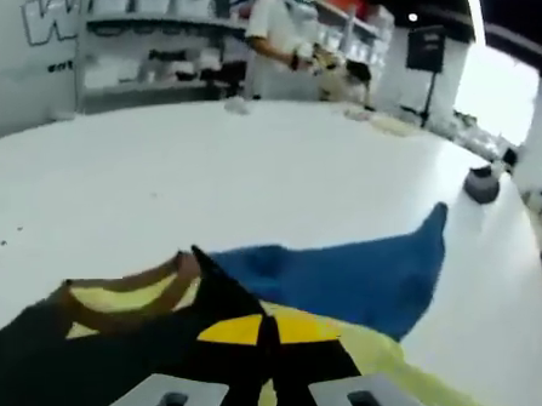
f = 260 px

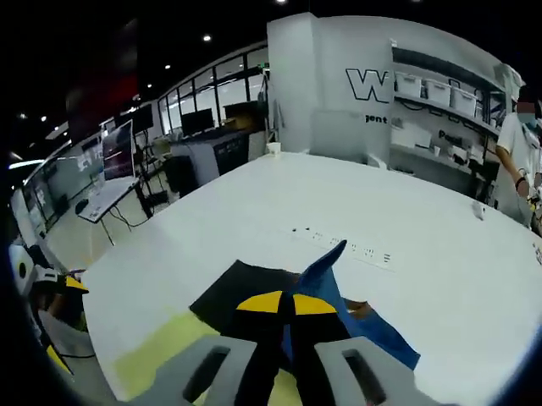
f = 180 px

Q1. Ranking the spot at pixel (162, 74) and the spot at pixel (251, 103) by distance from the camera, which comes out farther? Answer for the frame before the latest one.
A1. the spot at pixel (162, 74)

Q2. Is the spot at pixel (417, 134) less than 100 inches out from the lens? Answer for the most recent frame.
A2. yes

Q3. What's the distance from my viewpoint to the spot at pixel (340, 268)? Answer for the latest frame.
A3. 12.9 inches

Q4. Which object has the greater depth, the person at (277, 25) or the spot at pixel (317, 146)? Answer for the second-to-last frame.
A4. the person at (277, 25)

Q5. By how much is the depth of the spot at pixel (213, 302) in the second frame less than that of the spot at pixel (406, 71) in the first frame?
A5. 141.7 inches

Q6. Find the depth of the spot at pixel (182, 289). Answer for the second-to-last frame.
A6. 7.9 inches

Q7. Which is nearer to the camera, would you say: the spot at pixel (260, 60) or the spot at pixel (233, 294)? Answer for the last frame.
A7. the spot at pixel (233, 294)

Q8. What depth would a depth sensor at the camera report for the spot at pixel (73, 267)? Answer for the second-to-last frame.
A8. 7.7 inches

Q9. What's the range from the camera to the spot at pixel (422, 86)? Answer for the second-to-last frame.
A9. 145.1 inches

